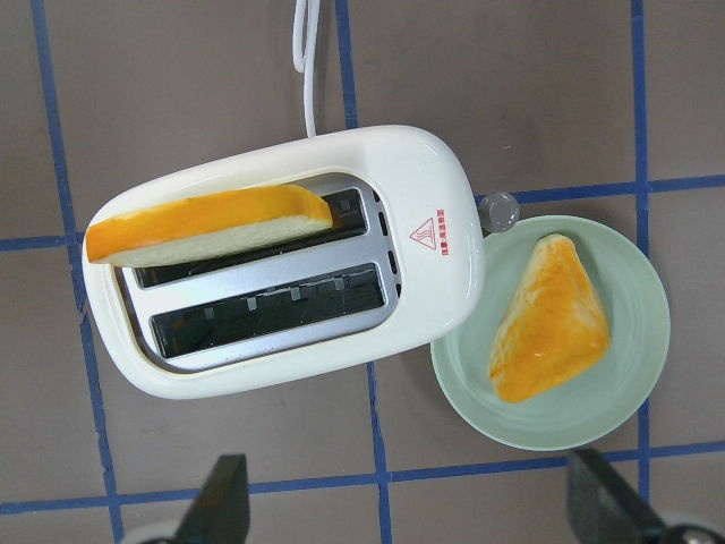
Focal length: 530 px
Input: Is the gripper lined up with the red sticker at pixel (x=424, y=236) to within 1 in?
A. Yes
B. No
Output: B. No
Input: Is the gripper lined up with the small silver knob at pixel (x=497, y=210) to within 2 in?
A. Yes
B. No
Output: B. No
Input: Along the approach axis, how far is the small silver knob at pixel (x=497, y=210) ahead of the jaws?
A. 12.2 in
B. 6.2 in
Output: B. 6.2 in
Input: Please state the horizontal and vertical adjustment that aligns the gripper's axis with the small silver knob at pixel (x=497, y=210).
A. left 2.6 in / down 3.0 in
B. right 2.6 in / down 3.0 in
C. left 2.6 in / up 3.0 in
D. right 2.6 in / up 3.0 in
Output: D. right 2.6 in / up 3.0 in
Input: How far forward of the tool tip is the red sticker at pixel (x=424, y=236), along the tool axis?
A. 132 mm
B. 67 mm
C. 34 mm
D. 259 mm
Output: A. 132 mm
